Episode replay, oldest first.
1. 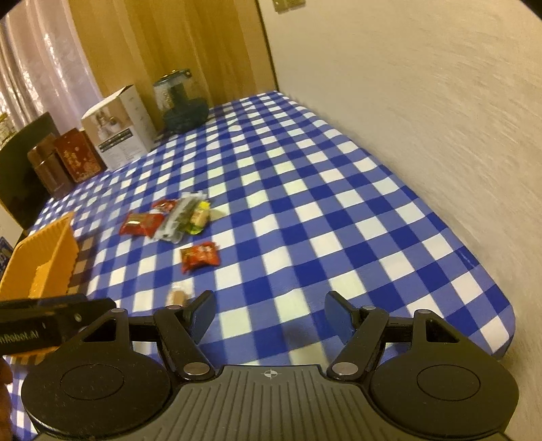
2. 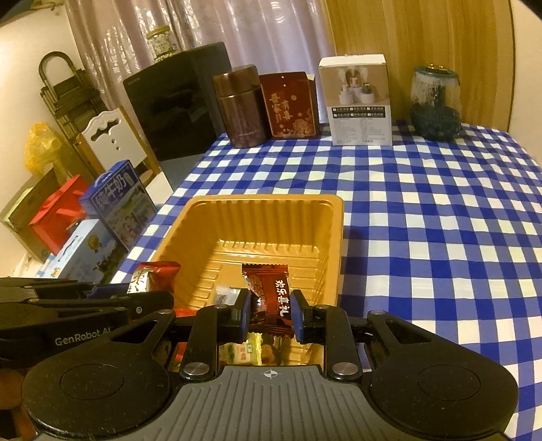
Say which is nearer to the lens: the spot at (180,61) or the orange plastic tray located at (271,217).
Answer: The orange plastic tray located at (271,217)
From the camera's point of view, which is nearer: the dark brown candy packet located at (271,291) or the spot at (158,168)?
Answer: The dark brown candy packet located at (271,291)
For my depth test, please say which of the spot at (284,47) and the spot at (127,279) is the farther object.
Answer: The spot at (284,47)
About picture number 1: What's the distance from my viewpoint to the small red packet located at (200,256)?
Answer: Approx. 28 centimetres
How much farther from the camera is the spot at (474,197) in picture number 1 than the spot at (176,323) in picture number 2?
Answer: 10 centimetres
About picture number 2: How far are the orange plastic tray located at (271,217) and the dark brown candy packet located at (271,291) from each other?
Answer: Approx. 20 centimetres
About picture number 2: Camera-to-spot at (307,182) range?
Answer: Approx. 44 centimetres
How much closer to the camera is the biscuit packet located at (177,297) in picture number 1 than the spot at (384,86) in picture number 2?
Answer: 14 centimetres
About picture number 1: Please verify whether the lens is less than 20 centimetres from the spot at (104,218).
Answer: No
